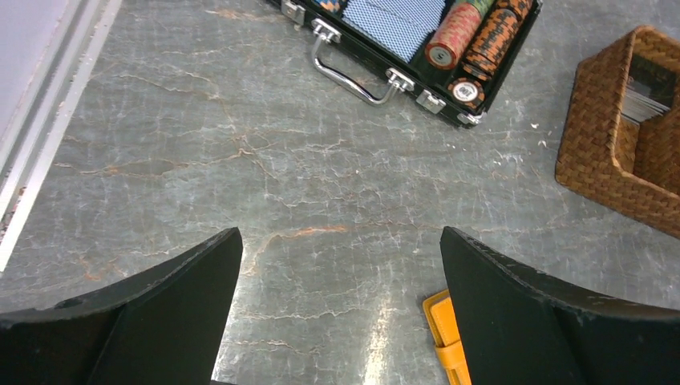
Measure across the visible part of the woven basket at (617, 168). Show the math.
True size: about 20.0 cm
Edges: (617, 41), (617, 210)
Size in pixels = 210 - 41 = 169 px
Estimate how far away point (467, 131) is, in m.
0.414
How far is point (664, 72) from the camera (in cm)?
43.0
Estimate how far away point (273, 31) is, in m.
0.393
